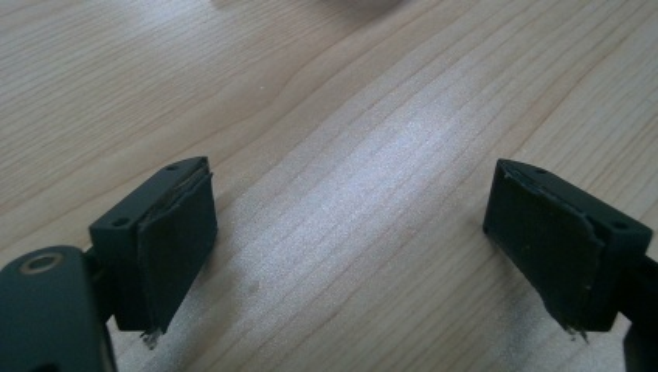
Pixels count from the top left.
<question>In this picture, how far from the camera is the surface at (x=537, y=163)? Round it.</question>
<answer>Somewhere near 11 centimetres.</answer>
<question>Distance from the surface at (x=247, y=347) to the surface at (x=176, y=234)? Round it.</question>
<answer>My estimate is 4 centimetres.</answer>
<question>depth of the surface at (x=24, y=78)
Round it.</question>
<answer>It's 12 centimetres away.</answer>
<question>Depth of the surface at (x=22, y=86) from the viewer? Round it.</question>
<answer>The depth is 12 centimetres.</answer>
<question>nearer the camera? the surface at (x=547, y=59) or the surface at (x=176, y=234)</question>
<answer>That would be the surface at (x=176, y=234).</answer>
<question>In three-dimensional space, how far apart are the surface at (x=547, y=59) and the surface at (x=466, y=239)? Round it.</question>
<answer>8 centimetres</answer>
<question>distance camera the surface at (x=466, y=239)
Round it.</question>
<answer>About 10 centimetres.</answer>
